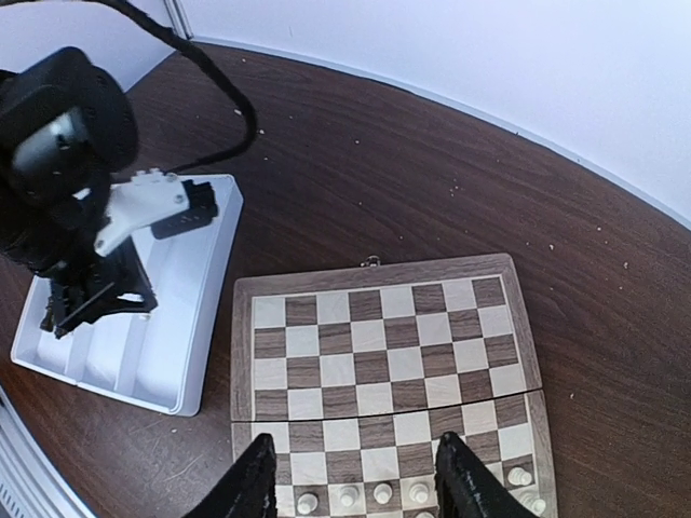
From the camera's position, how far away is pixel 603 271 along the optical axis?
1.220ft

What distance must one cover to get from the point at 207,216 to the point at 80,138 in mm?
132

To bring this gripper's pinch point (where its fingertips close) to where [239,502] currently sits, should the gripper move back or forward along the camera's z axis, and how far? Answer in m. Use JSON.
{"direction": "back", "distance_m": 0.032}

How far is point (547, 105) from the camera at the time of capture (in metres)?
0.434

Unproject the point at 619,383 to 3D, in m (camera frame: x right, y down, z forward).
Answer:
(0.294, 0.140, 0.311)

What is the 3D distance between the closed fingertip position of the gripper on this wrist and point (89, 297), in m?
0.207

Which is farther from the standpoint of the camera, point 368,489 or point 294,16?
point 294,16

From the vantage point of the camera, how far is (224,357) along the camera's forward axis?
0.351m

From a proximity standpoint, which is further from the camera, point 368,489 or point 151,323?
point 151,323

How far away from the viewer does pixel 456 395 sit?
300 millimetres

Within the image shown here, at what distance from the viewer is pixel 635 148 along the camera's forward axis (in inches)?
15.51

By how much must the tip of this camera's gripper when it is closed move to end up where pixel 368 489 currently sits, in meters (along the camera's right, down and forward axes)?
(0.013, 0.143, 0.175)

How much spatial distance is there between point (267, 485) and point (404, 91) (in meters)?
0.548

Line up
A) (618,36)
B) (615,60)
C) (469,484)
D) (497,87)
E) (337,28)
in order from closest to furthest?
(469,484), (618,36), (615,60), (497,87), (337,28)

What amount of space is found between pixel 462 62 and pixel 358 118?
17.3 centimetres

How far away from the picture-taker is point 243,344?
0.331 meters

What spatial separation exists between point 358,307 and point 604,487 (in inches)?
12.90

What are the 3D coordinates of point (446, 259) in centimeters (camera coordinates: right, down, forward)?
(9.6, 0.3, 36.2)

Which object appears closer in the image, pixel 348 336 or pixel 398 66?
pixel 348 336

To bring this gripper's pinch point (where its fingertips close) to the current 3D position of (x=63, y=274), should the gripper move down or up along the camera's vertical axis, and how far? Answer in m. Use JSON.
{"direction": "up", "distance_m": 0.042}

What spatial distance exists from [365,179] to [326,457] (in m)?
0.313

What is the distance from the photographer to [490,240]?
1.303 feet

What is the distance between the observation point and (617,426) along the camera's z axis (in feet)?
0.952

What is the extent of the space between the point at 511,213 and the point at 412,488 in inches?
12.66

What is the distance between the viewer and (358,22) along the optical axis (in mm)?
483

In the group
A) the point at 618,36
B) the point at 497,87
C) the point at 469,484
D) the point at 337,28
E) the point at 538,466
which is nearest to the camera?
the point at 469,484

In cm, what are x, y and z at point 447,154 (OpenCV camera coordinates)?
(12.7, -13.3, 45.7)
